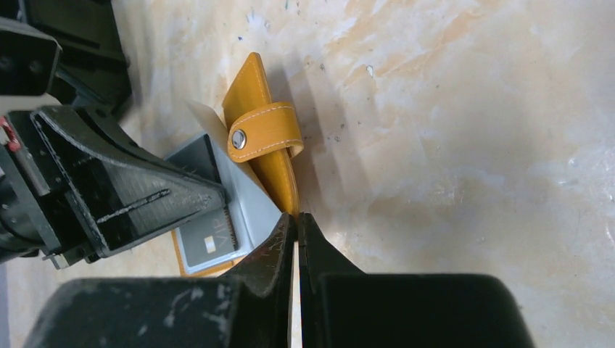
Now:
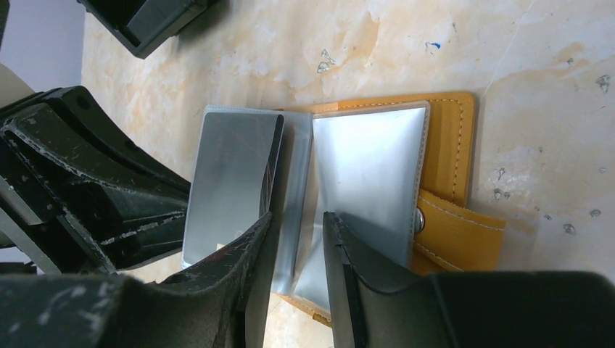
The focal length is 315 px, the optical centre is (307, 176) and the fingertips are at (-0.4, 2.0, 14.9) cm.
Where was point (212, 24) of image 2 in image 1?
[124, 116]
